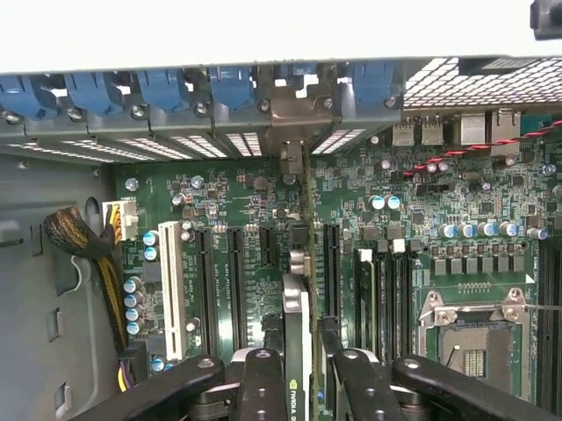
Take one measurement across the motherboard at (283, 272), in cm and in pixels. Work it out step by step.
Physical span: about 27.4 cm
Edge pixels: (124, 277), (538, 266)
Span in the image = sqrt((538 - 124)^2 + (277 - 266)^2) = 414 px
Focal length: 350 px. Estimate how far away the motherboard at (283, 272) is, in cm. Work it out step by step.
Distance = focal length * physical span / span in the image = 350 * 27.4 / 414 = 23.2 cm
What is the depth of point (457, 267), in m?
0.22
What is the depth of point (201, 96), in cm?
10.9
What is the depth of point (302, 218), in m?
0.22
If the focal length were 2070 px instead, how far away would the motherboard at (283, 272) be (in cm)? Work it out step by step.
Distance = focal length * physical span / span in the image = 2070 * 27.4 / 414 = 137.0 cm
